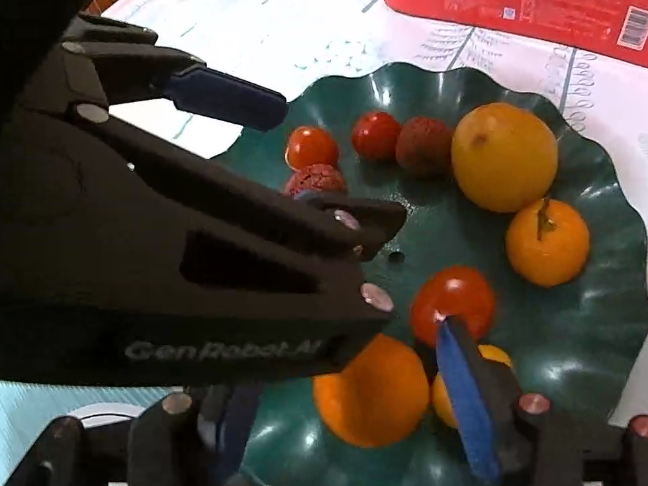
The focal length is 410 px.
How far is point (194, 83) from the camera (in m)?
0.133
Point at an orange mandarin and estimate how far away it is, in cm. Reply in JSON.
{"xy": [372, 393], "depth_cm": 12.8}
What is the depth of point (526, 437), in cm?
6.9
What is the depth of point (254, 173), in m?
0.226
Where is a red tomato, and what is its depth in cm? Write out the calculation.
Pixel: (452, 304)
Edges: (410, 312), (495, 298)
Size in pixels = sqrt((495 - 410)^2 + (312 - 298)^2) = 86 px
True size ≈ 3.5 cm
Distance from the camera = focal length * true size / size in pixels = 410 * 3.5 / 86 = 16.7 cm
